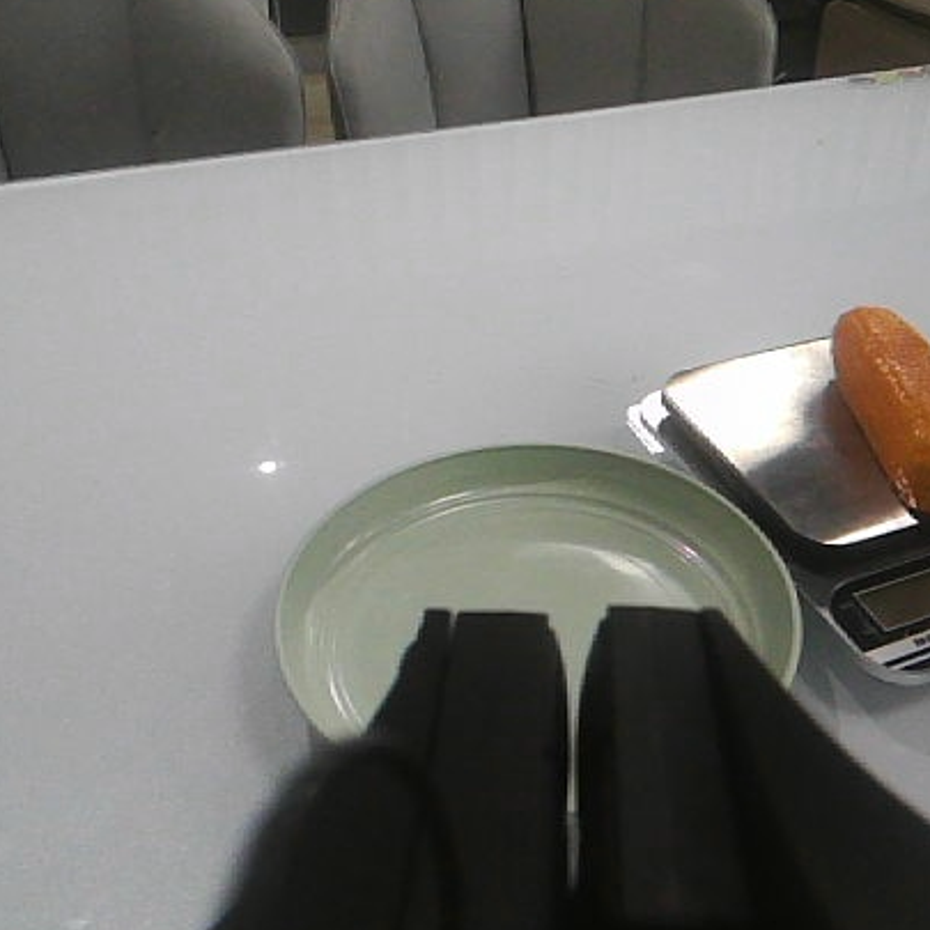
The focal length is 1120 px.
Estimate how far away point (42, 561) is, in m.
0.483
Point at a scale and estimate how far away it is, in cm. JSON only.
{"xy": [924, 595], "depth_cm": 44.6}
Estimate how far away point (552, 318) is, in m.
0.671
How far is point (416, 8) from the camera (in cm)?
113.3
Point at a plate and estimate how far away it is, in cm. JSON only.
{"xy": [561, 531], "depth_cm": 49.6}
